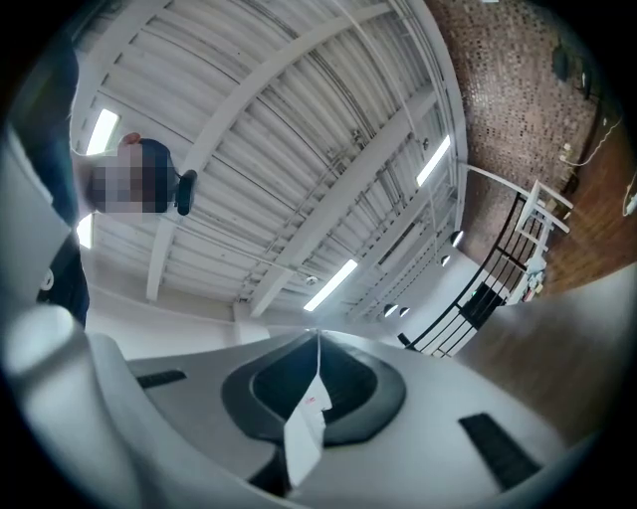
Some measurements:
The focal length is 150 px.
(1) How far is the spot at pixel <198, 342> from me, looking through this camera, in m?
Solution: 1.584 m
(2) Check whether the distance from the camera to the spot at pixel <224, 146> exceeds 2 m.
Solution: no
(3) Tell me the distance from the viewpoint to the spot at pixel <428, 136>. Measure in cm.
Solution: 211.8 cm
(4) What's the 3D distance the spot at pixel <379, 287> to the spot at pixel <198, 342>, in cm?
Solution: 495.6 cm
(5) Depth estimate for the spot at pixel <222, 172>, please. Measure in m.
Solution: 1.359 m
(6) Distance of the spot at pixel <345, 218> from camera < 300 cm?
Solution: yes
